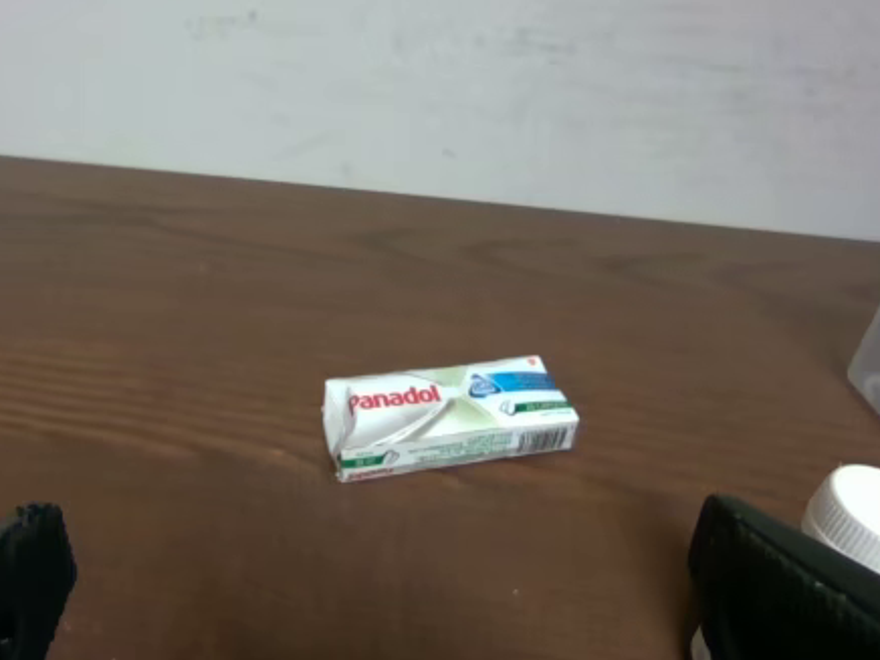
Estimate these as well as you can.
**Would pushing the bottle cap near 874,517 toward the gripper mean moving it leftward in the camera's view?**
Yes

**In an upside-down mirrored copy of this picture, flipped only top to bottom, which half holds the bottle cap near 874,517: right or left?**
Right

